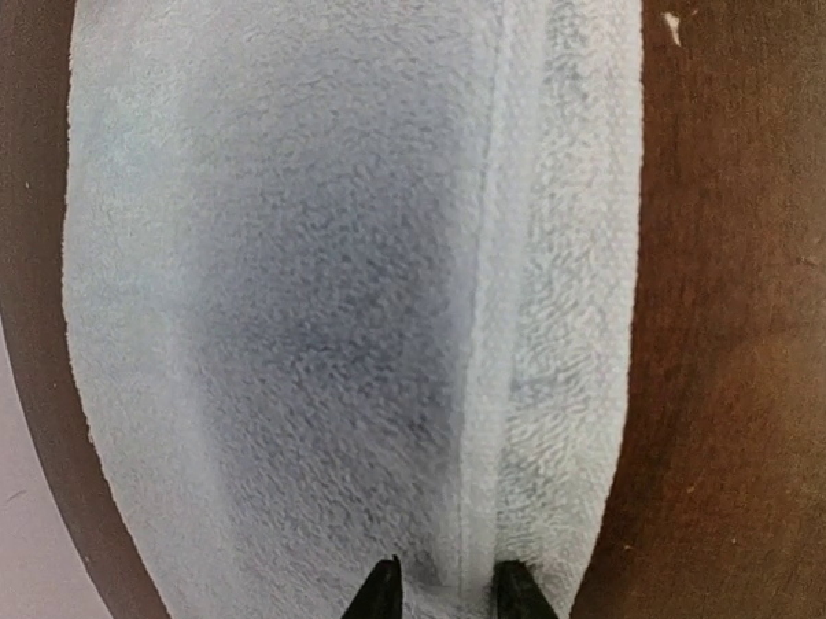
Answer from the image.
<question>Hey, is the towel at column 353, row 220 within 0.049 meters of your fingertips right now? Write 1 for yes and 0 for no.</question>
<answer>0</answer>
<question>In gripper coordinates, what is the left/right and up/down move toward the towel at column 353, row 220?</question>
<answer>left by 0.018 meters and up by 0.074 meters</answer>
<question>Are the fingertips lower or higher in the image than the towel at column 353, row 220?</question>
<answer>lower</answer>
